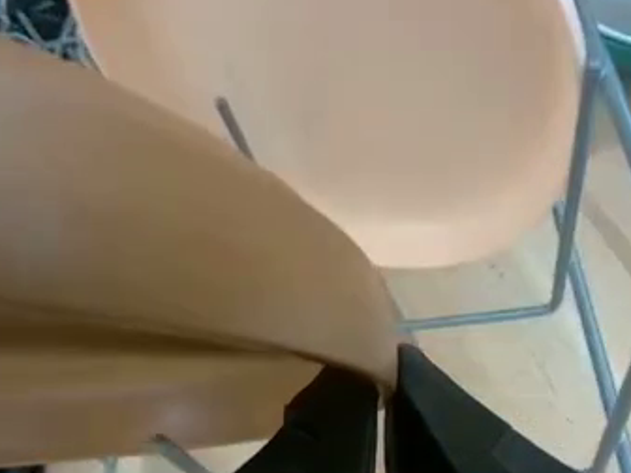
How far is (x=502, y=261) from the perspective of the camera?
0.995 feet

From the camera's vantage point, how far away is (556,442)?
0.243 m

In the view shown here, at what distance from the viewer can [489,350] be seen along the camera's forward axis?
0.275 meters

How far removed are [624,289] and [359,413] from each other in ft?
0.801

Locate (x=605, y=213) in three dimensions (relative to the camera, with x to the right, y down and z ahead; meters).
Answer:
(0.146, -0.012, 0.309)

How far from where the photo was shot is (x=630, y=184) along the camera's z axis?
1.041 ft

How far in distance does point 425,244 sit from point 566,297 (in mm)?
121

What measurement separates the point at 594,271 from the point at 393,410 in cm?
23.7

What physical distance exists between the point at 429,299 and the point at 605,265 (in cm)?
8.4

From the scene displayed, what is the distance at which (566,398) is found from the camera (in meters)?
0.254

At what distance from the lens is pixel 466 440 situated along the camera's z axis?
0.228 feet

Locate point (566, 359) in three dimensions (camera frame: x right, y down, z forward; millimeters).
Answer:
(110, 54, 265)

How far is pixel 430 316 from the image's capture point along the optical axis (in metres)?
0.292

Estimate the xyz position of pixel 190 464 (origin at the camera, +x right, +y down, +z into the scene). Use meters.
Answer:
(-0.056, 0.103, 0.268)

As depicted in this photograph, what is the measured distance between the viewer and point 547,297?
11.25 inches

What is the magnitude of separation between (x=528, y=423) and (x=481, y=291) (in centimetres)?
6.9

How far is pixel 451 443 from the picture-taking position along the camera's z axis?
6.9 centimetres
